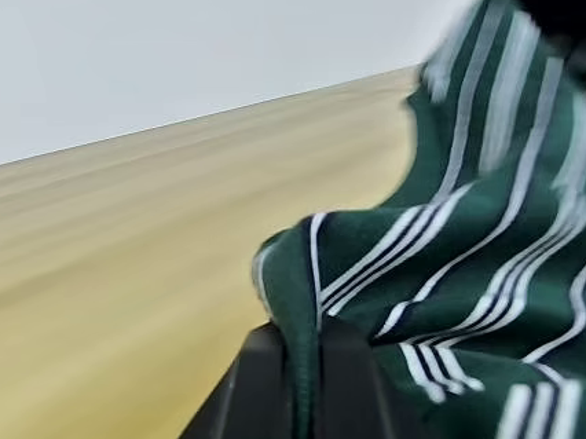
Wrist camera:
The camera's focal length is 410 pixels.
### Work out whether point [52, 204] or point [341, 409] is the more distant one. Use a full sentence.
Of point [52, 204] and point [341, 409], the one sitting further away is point [52, 204].

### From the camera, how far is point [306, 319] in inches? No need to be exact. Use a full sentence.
In camera coordinates, point [306, 319] has a depth of 3 inches.

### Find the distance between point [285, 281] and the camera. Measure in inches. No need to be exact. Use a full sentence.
The depth of point [285, 281] is 3 inches.

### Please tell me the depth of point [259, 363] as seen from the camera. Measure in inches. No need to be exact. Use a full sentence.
Point [259, 363] is at a depth of 3 inches.

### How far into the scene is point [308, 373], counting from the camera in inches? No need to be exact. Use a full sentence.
The image puts point [308, 373] at a depth of 3 inches.

